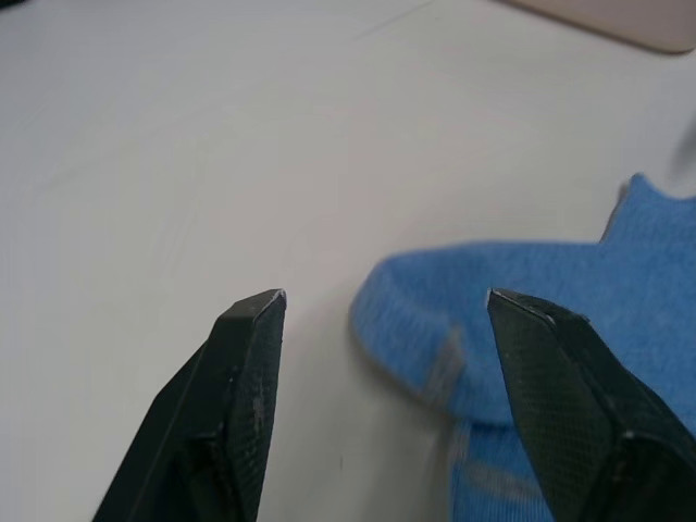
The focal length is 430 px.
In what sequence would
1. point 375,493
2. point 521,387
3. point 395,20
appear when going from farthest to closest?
point 395,20
point 375,493
point 521,387

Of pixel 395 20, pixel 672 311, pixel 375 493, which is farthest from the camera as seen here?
pixel 395 20

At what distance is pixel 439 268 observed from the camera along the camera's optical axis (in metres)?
0.15

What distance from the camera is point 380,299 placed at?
0.14 metres

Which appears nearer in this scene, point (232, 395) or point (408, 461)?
point (232, 395)

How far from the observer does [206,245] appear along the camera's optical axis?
0.614ft

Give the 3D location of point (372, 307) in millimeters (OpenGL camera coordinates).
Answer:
(9, -16, -144)

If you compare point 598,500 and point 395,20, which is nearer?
point 598,500

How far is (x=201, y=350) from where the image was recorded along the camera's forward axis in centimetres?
6.9

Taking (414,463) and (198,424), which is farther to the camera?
(414,463)

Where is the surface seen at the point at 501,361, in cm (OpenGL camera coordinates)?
(3.4, -2.2, -9.4)

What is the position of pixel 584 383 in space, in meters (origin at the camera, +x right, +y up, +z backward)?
(0.034, -0.018, -0.062)

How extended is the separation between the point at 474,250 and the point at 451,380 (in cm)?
5.5

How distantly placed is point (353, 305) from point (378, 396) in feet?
0.11

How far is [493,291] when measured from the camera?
0.320 ft

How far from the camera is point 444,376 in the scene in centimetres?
12.8

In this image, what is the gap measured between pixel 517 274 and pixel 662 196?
0.325ft

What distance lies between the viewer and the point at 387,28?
0.32 meters

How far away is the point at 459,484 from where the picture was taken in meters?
0.12

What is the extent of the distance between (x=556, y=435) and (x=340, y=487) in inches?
2.72

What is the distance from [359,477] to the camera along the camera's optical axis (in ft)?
0.39

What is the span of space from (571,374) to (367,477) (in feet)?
0.25

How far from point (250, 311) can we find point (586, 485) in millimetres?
59
